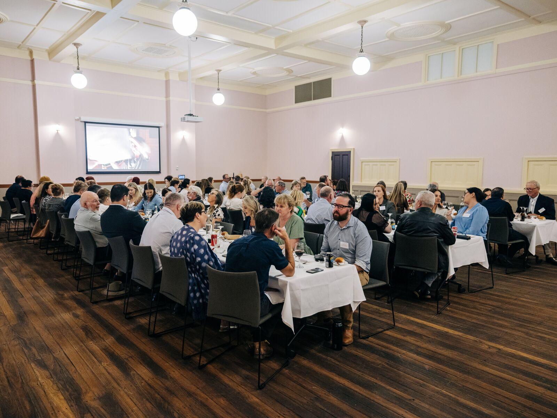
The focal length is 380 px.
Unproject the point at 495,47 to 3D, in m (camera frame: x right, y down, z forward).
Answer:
(5.03, -3.74, 8.91)

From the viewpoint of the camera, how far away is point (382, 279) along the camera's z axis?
396 centimetres

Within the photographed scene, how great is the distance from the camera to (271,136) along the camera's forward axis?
1523cm

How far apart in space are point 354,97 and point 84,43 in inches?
300

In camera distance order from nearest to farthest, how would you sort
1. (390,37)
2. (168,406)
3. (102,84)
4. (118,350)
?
(168,406)
(118,350)
(390,37)
(102,84)

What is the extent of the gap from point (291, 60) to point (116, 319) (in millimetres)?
8839

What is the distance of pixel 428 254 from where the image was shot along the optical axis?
4.31 m

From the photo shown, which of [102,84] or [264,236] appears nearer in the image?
[264,236]

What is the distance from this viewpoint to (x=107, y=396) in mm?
2854

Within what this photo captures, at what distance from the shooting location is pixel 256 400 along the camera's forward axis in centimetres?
280

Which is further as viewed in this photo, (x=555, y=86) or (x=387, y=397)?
(x=555, y=86)

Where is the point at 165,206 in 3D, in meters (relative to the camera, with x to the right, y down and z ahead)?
(-1.23, -0.03, 4.18)

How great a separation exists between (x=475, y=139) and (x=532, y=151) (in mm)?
1286

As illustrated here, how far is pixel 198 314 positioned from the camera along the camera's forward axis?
337 centimetres

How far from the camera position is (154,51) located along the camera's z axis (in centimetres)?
995

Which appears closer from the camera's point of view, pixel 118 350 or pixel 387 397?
pixel 387 397

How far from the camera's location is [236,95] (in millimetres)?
14367

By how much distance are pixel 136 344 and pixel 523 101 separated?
9.24 metres

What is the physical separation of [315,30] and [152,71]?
20.5 ft

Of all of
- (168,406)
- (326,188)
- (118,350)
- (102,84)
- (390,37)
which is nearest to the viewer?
(168,406)

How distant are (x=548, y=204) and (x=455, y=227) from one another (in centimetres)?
329

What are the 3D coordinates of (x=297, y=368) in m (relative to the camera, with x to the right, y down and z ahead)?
(0.16, 1.34, 3.24)

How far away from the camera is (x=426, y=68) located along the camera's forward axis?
1019cm
